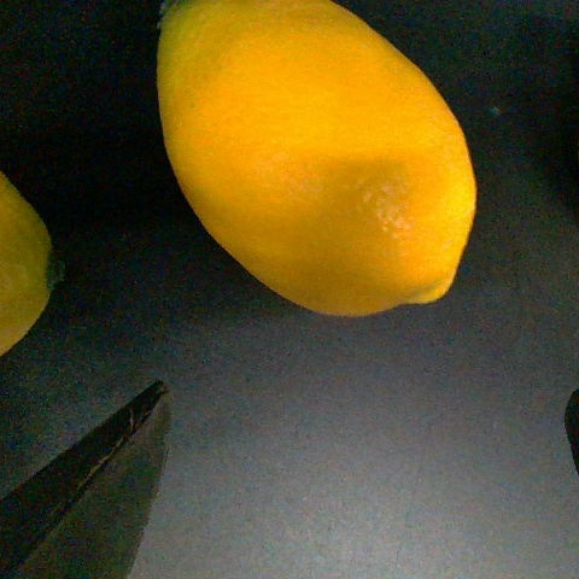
measured depth of the lemon at (319, 153) = 9 cm
the lemon at (319, 153) lateral offset relative to the gripper = left by 1 cm
wrist image vertical delta from the tool axis to the lemon at (319, 153) = up by 5 cm
